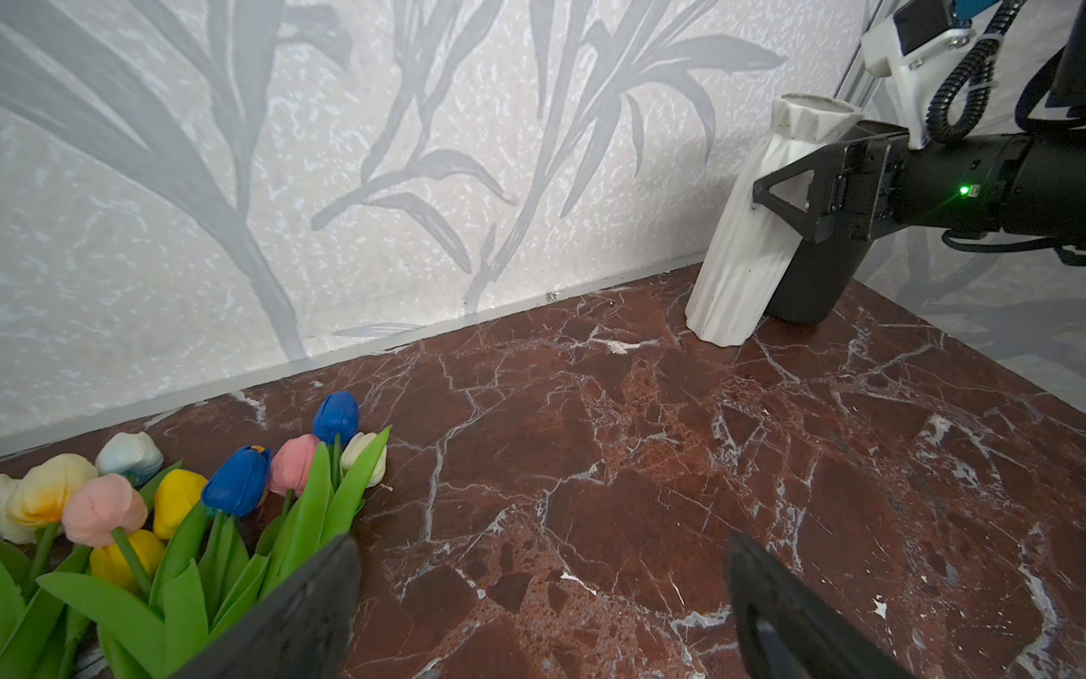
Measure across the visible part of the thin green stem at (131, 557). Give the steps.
True size ≈ 4.5 cm
Edges: (116, 528), (149, 592)
Size in pixels = √((149 − 116)² + (592 − 528)²) = 72 px
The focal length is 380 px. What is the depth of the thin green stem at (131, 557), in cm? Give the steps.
Distance = focal length × true size ÷ size in pixels = 380 × 4.5 ÷ 72 = 23.8 cm
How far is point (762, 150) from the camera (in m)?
0.358
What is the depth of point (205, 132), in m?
0.294
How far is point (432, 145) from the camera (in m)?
0.375
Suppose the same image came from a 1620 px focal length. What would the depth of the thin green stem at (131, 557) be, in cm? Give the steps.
Distance = focal length × true size ÷ size in pixels = 1620 × 4.5 ÷ 72 = 101.2 cm
